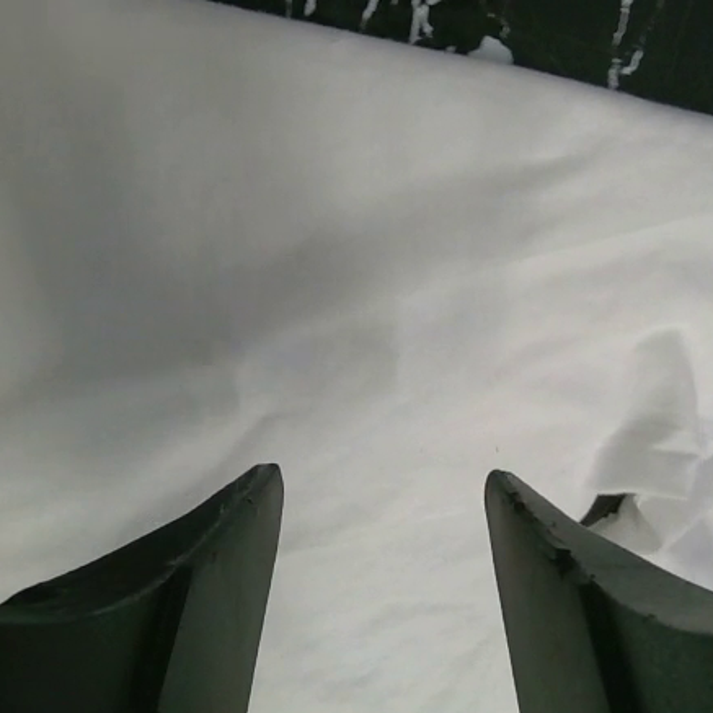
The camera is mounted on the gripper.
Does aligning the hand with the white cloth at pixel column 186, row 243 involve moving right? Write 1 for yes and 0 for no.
0

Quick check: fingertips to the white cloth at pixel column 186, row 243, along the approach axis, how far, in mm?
34 millimetres.

